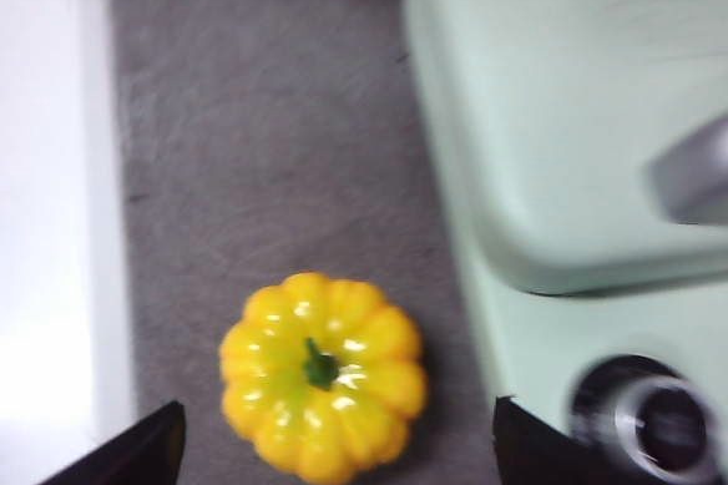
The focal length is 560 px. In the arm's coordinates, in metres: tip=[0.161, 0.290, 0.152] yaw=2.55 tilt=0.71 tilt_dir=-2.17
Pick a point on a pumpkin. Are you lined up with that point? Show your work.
Pumpkin: at (323, 377)
Going straight down, the gripper lands at: (337, 442)
Error right in the image ≈ -0.006 m
Error up in the image ≈ 0.023 m
Image right, in the arm's axes = (cos(yaw), sin(yaw)) = (cos(2.55), sin(2.55)) = (-0.830, 0.558)
Image up, in the arm's axes = (-sin(yaw), cos(yaw)) = (-0.558, -0.830)
Move = error right × image right + error up × image up = -0.006 × (-0.830, 0.558) + 0.023 × (-0.558, -0.830) = (-0.008, -0.022) m
Target = tip + move = (0.161, 0.290) + (-0.008, -0.022) = (0.153, 0.268) m
Length of the move = √((-0.008)² + (-0.022)²) = 0.023 m
Lined up (within 0.02 m)? 0.023 ≥ 0.02, so no
